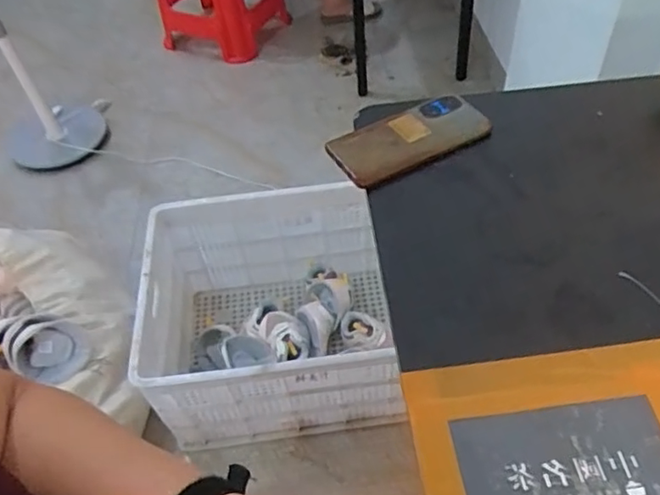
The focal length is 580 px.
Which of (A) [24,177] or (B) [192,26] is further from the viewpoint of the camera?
(B) [192,26]

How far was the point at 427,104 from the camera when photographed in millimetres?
627

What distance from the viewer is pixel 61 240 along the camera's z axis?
1.271 meters

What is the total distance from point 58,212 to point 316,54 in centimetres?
101.4

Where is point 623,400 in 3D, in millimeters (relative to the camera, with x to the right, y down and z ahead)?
(209, 108, 399)

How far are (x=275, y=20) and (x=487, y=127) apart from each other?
1.744 meters

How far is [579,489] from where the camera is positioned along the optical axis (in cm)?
36.1

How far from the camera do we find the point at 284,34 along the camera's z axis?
2243mm

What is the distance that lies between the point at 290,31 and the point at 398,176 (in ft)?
5.876

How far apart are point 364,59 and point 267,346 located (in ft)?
3.735

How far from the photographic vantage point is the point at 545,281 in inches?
18.73

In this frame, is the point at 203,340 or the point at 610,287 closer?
the point at 610,287

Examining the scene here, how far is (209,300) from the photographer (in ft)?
4.660

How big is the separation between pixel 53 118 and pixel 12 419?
1699 mm

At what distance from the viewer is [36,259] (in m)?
1.187

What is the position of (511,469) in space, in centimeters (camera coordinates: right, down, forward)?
(12.0, 14.6, 37.2)

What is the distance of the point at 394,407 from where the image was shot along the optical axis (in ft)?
3.802

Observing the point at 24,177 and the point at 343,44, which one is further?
the point at 343,44

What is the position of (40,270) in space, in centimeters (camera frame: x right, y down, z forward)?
(-58.0, 4.6, 118.4)

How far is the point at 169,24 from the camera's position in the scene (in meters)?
2.127

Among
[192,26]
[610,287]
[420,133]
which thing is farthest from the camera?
[192,26]

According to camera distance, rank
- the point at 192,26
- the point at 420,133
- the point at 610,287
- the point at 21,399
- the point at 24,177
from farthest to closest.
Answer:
the point at 192,26, the point at 24,177, the point at 420,133, the point at 610,287, the point at 21,399

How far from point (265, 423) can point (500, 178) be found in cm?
72.7
